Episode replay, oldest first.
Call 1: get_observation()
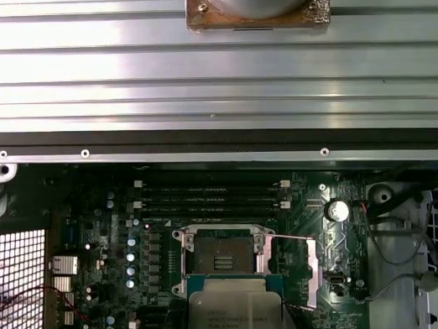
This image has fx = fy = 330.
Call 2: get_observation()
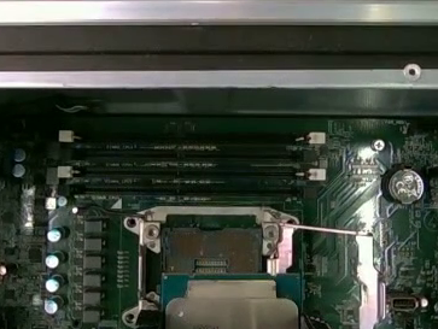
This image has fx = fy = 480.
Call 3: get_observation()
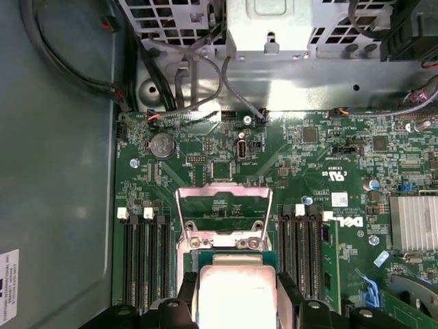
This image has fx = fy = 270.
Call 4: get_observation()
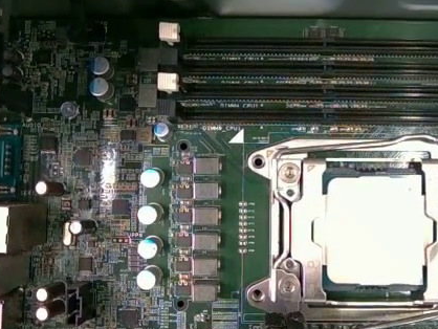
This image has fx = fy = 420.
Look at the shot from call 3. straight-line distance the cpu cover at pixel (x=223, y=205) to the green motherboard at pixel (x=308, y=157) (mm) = 81
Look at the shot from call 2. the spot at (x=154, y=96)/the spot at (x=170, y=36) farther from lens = spot at (x=154, y=96)
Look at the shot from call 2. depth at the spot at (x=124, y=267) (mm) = 283
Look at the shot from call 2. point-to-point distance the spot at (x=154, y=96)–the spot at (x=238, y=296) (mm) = 139
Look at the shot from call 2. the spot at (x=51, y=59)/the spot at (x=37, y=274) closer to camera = spot at (x=51, y=59)
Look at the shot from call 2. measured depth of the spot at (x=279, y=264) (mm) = 276
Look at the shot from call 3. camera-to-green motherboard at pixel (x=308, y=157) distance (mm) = 224
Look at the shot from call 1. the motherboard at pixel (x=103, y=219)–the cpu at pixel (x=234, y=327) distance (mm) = 226
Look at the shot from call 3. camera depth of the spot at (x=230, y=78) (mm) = 247
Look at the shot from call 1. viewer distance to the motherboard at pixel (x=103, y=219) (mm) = 335
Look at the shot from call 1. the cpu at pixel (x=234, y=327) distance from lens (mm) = 147
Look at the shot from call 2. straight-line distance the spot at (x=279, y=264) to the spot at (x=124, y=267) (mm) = 90
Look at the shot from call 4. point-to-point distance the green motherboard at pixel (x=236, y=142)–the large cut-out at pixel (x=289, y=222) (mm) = 40
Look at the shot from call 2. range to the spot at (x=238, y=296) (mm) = 155
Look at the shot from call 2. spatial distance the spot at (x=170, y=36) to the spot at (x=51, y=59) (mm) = 35
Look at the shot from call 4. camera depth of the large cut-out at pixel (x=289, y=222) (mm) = 168
